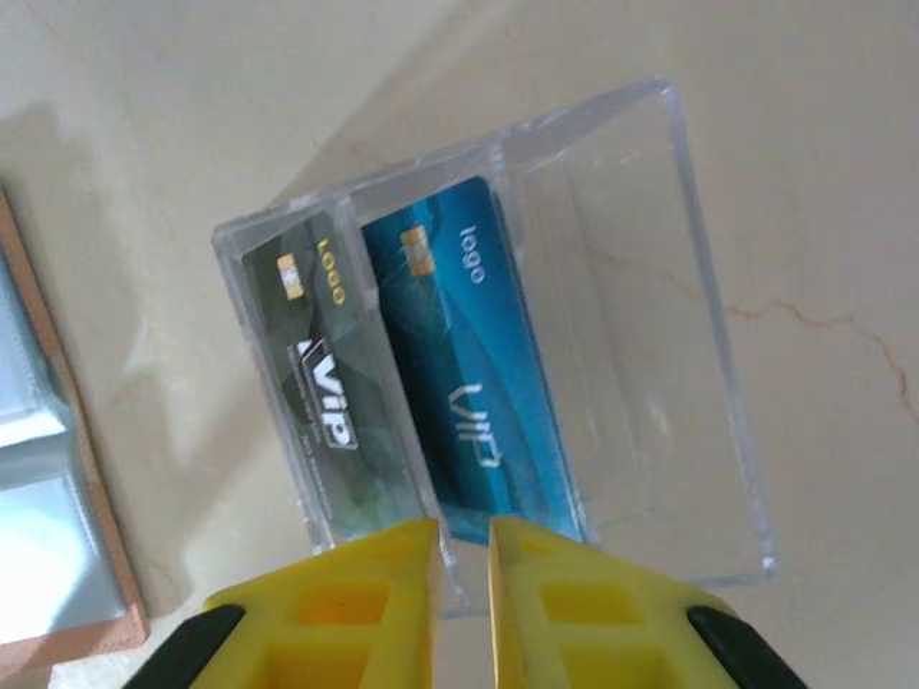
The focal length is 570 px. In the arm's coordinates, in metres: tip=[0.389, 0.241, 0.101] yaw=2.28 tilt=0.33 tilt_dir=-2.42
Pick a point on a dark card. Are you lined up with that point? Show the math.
Dark card: at (323, 388)
Going straight down, the gripper lands at: (464, 459)
Error right in the image ≈ -0.037 m
Error up in the image ≈ 0.014 m
Image right, in the arm's axes = (cos(yaw), sin(yaw)) = (cos(2.28), sin(2.28)) = (-0.651, 0.759)
Image up, in the arm's axes = (-sin(yaw), cos(yaw)) = (-0.759, -0.651)
Move = error right × image right + error up × image up = -0.037 × (-0.651, 0.759) + 0.014 × (-0.759, -0.651) = (0.013, -0.037) m
Goal = tip + move = (0.389, 0.241) + (0.013, -0.037) = (0.402, 0.204) m
Distance to move = √(0.013² + (-0.037)²) = 0.039 m
Lined up (within 0.02 m)? 0.039 ≥ 0.02, so no
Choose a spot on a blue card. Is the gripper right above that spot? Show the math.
Blue card: at (467, 373)
Going straight down, the gripper lands at: (464, 459)
Error right in the image ≈ 0.000 m
Error up in the image ≈ 0.022 m
Image right, in the arm's axes = (cos(yaw), sin(yaw)) = (cos(2.28), sin(2.28)) = (-0.651, 0.759)
Image up, in the arm's axes = (-sin(yaw), cos(yaw)) = (-0.759, -0.651)
Move = error right × image right + error up × image up = 0.000 × (-0.651, 0.759) + 0.022 × (-0.759, -0.651) = (-0.017, -0.014) m
Goal = tip + move = (0.389, 0.241) + (-0.017, -0.014) = (0.372, 0.227) m
Distance to move = √((-0.017)² + (-0.014)²) = 0.022 m
Lined up (within 0.02 m)? 0.022 ≥ 0.02, so no
